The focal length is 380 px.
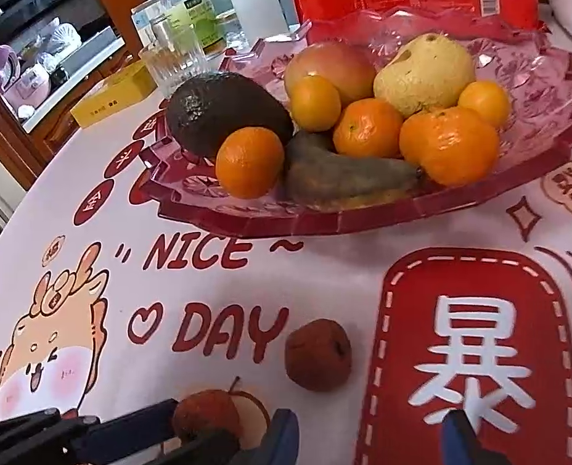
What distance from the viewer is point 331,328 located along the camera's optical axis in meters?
0.15

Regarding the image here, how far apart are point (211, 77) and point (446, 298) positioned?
186 millimetres

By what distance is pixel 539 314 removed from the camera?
0.465 feet

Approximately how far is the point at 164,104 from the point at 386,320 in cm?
45.4

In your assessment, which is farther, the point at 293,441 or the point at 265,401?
the point at 265,401

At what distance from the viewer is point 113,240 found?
1.013 feet

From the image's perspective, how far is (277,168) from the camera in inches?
7.90

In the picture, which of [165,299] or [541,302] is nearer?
[541,302]

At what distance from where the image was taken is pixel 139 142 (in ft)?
1.42

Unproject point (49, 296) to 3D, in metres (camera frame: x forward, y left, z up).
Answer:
(0.304, 0.227, -0.043)

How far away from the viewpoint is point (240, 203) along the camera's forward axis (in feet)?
0.63

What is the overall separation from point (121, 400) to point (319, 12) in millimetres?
412

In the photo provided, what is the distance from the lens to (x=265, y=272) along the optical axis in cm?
21.6

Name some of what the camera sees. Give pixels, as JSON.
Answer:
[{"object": "pink glass fruit bowl", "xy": [551, 79]}]

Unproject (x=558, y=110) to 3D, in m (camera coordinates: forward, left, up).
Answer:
(0.155, -0.136, 0.075)

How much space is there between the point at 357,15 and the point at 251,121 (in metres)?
0.17

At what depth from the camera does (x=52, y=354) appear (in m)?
0.25

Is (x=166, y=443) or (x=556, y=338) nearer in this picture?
(x=556, y=338)
